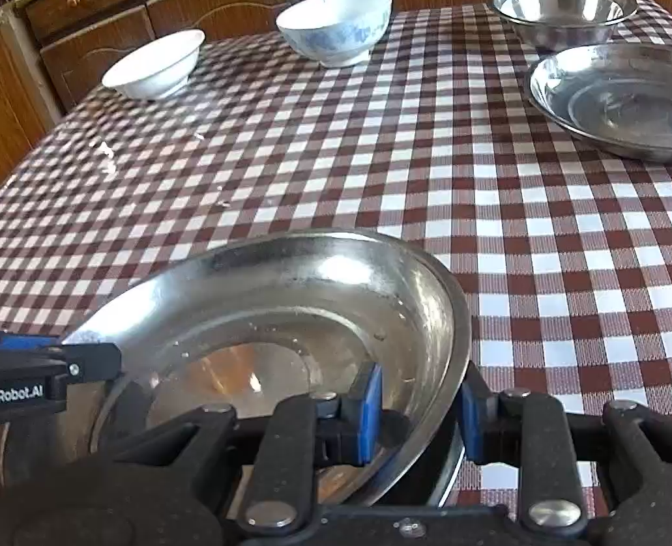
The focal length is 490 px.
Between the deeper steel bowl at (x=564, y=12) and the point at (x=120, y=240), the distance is 53 cm.
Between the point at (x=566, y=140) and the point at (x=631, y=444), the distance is 31 cm.
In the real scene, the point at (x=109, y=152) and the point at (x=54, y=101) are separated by 79 cm, point to point.
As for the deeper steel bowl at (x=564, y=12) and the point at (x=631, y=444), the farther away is the deeper steel bowl at (x=564, y=12).
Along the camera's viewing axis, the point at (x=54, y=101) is 106 cm out.
